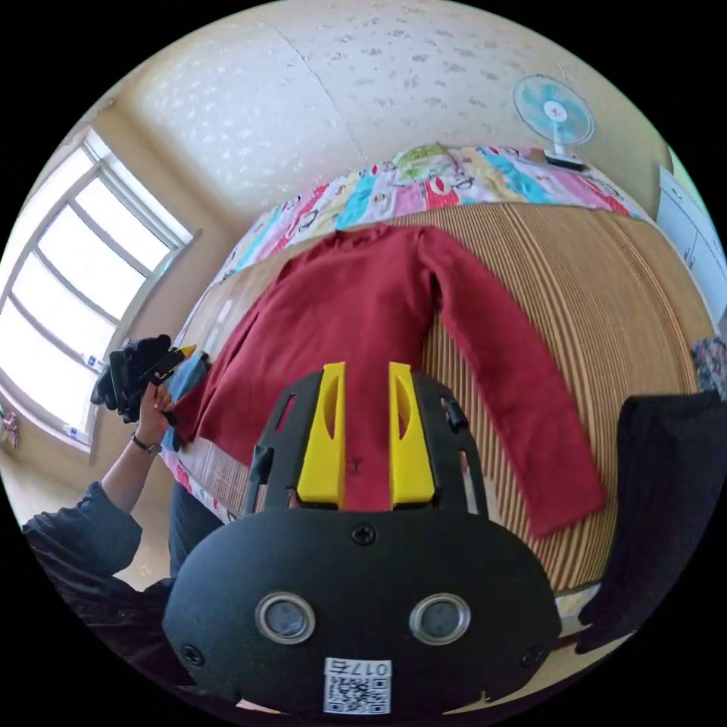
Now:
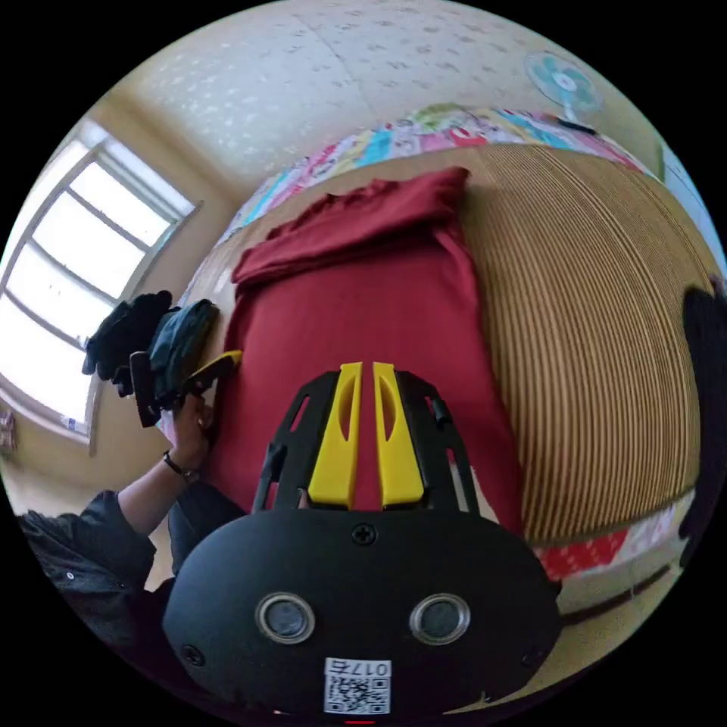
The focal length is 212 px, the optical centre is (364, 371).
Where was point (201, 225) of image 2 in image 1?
[201, 254]
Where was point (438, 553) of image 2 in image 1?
on the gripper
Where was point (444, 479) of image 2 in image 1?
on the gripper
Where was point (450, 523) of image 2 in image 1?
on the gripper
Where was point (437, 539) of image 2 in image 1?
on the gripper
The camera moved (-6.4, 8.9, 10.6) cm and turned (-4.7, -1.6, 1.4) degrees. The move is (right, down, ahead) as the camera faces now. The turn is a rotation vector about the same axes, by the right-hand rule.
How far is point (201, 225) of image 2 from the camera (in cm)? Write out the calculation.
Same point in image 1: (201, 254)
Lens distortion: too large to triangulate
Depth by eye ≈ 96.1 cm
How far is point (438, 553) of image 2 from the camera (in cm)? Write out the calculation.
Same point in image 1: it moves with the camera, so can't triangulate
Depth by eye ≈ 3.9 cm
